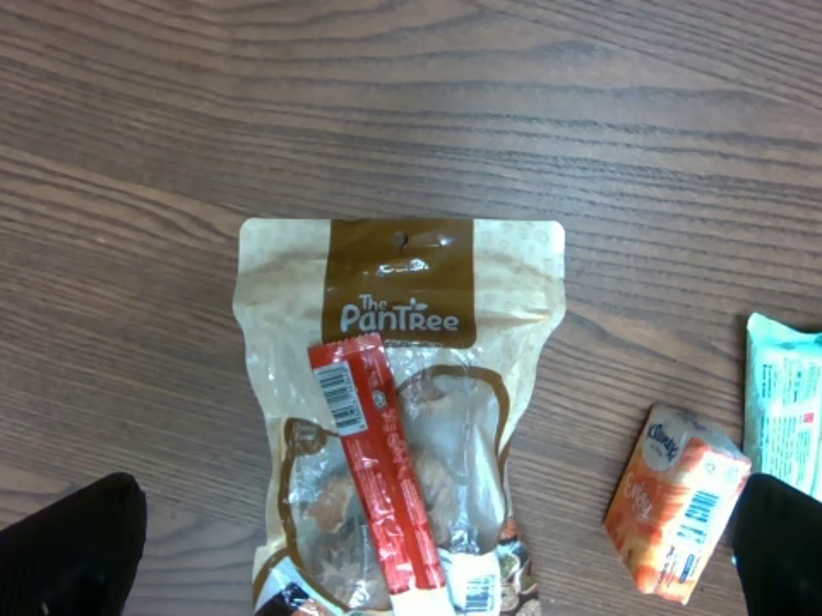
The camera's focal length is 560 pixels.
Input: Would rotating the camera to the right push the orange packet at [687, 473] further from the centre of view?
Output: no
Input: For the orange packet at [687, 473] to stay on its side of the gripper but get farther away, must it move left or right in the camera's view?
Output: right
